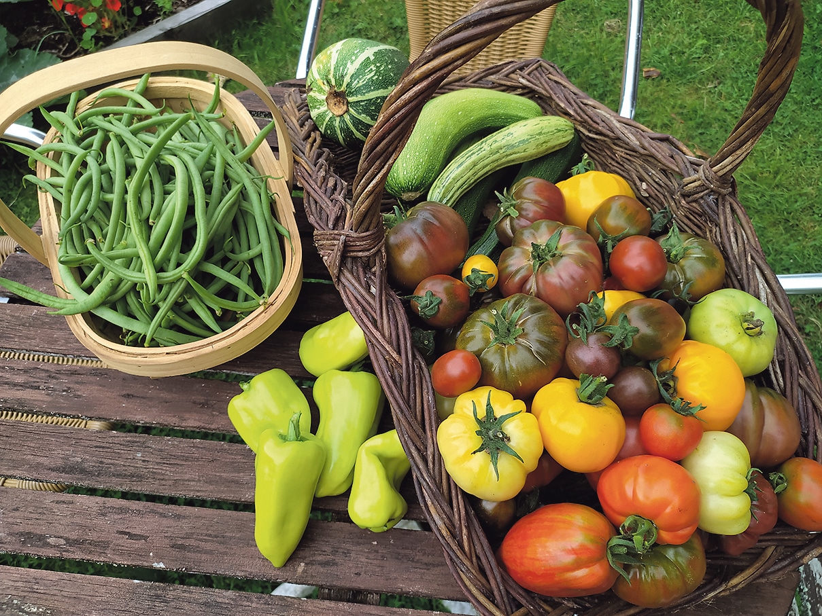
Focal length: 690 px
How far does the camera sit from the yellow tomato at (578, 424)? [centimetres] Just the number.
47.2
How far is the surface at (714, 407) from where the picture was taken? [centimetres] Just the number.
49.6
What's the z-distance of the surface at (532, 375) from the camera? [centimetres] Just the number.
51.3
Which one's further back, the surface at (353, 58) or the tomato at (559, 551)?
surface at (353, 58)
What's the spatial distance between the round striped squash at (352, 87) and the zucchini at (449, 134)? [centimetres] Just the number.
11.5
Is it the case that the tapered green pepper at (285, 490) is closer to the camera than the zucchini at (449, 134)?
yes
